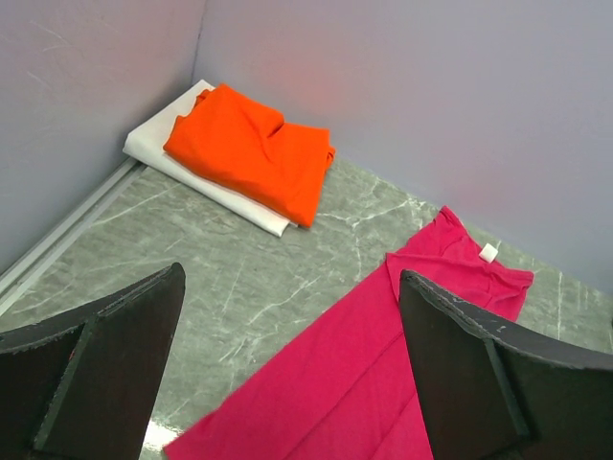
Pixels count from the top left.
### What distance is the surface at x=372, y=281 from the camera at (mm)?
556

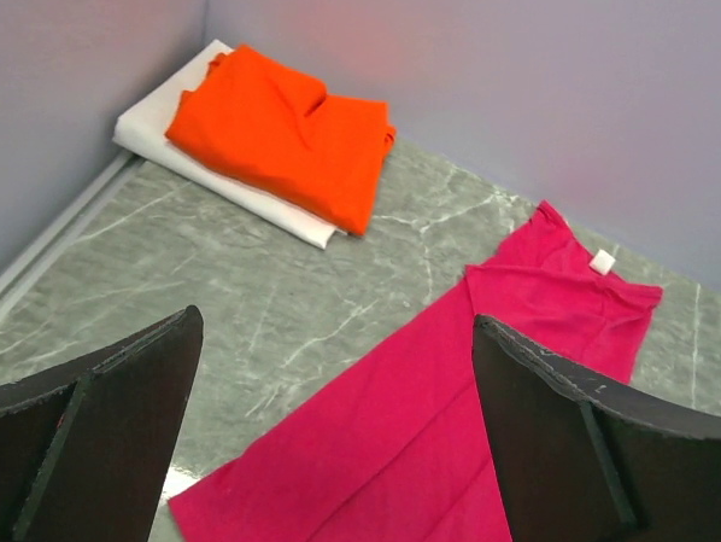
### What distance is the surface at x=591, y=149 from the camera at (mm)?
631

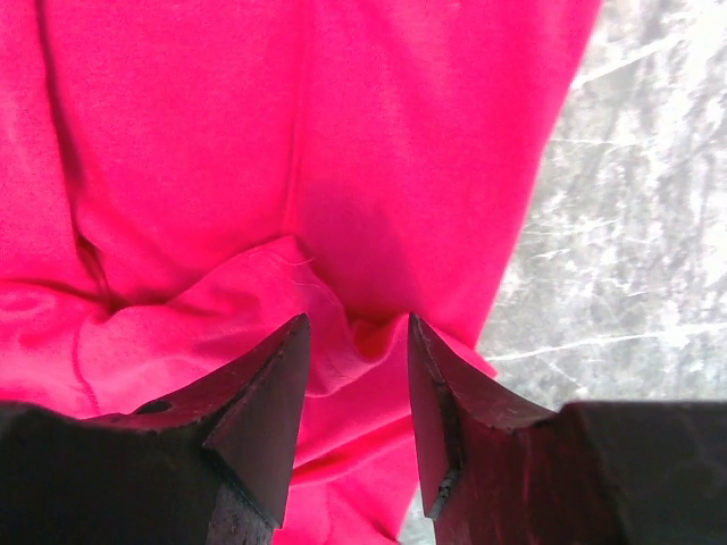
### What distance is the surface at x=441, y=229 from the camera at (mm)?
167

